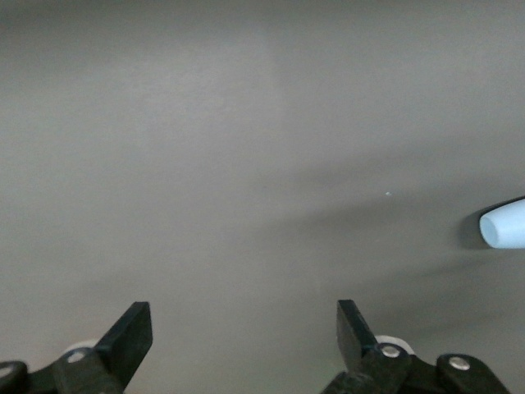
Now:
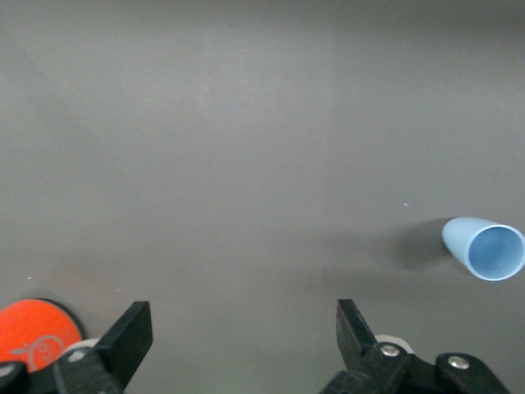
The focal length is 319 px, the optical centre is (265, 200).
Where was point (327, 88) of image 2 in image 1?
[273, 94]
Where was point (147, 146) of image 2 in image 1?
[98, 207]
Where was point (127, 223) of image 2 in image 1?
[104, 291]
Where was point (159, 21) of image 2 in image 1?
[65, 68]
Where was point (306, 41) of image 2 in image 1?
[236, 48]
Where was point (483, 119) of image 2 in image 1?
[446, 84]
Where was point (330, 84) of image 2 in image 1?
[276, 88]
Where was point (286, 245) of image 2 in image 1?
[276, 267]
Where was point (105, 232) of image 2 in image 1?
[84, 306]
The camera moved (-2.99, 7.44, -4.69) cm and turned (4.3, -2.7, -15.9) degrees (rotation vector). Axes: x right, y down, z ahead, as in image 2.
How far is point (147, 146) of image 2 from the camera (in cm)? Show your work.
Same point in image 1: (98, 207)
Lens distortion: small
Corrected for the turn = (98, 207) rotated by (-4.3, 2.7, 15.9) degrees = (118, 187)
Disparity in y = 187 - 146 = 41 px
Pixels from centre = 187 - 200 = -13 px
Depth = (focal length · move down - pixels from centre · move ahead) / disparity = (319 · 7.44 - (-13) · (-4.69)) / 41 = (2373.36 - 60.97) / 41 = 2312.39 / 41 = 56.4 cm
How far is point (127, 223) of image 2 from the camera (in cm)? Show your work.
Same point in image 1: (104, 291)
Lens distortion: small
Corrected for the turn = (104, 291) rotated by (-4.3, 2.7, 15.9) degrees = (98, 269)
Disparity in y = 269 - 223 = 46 px
Pixels from centre = 269 - 200 = 69 px
Depth = (focal length · move down - pixels from centre · move ahead) / disparity = (319 · 7.44 - 69 · (-4.69)) / 46 = (2373.36 - (-323.61)) / 46 = 2696.97 / 46 = 58.6 cm
